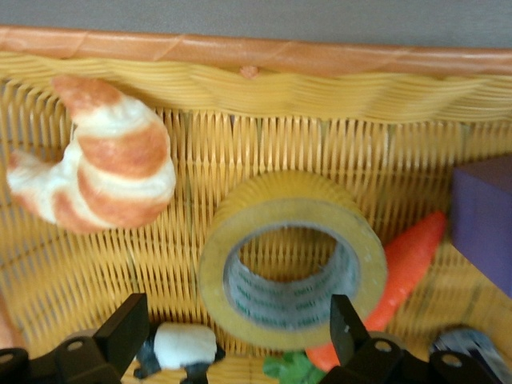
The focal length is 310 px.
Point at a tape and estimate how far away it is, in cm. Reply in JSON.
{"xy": [274, 315], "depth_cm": 21.2}
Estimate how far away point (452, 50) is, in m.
0.128
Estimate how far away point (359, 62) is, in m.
0.129
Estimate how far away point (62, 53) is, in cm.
13.4
